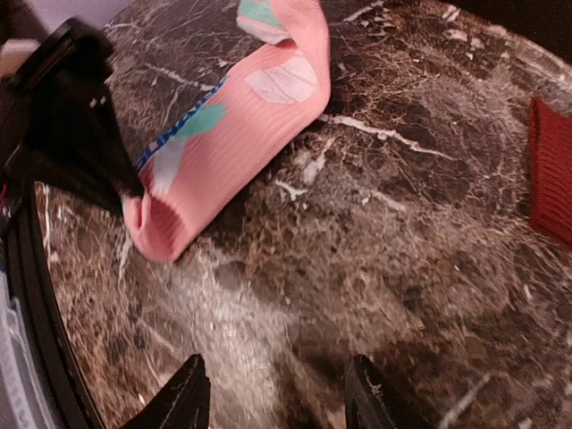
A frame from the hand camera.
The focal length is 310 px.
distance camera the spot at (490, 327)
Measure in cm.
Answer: 10 cm from the camera.
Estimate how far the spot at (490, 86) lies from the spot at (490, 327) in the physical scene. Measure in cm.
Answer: Roughly 13 cm in a straight line.
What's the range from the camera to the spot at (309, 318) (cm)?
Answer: 13 cm or so.
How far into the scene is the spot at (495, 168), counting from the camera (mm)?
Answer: The camera is 118 mm from the spot at (495, 168).
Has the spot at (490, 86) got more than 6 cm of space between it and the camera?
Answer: yes
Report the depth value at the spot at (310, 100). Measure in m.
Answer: I'd say 0.15 m.
